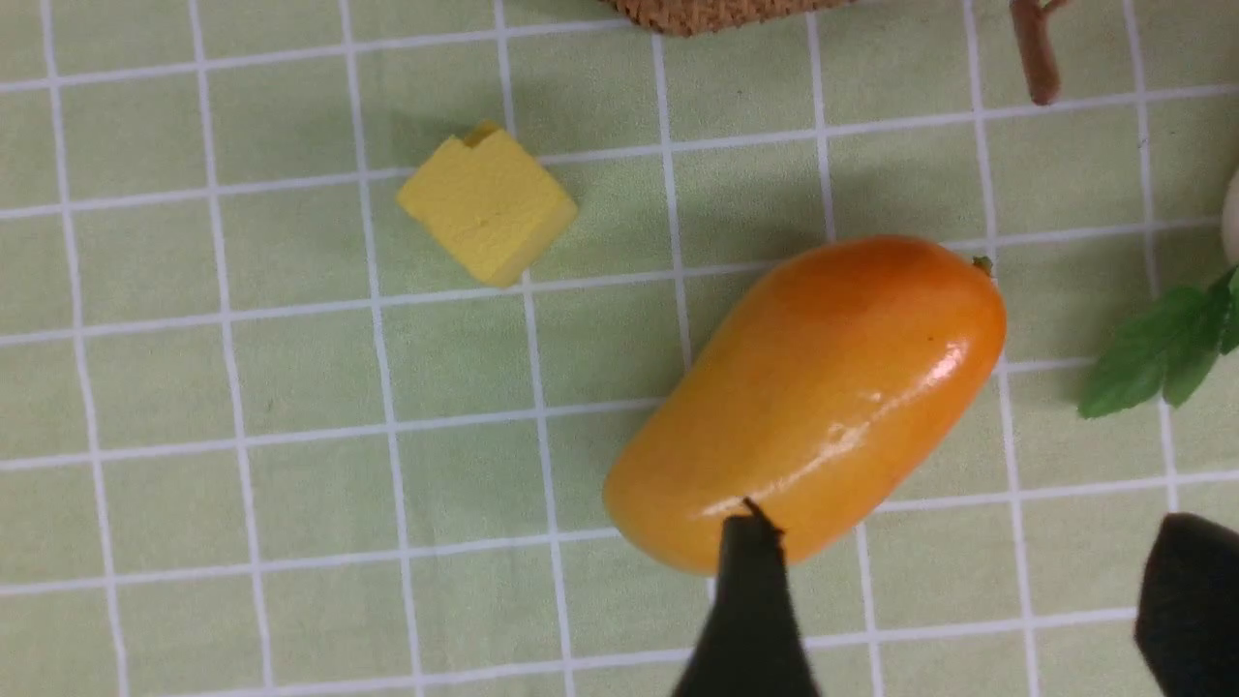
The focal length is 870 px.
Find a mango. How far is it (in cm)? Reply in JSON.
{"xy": [803, 398], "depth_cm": 22.1}
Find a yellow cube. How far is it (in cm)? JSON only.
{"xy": [488, 203], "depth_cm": 24.2}
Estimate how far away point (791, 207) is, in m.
0.276
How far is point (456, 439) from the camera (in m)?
0.280
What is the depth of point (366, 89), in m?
0.284
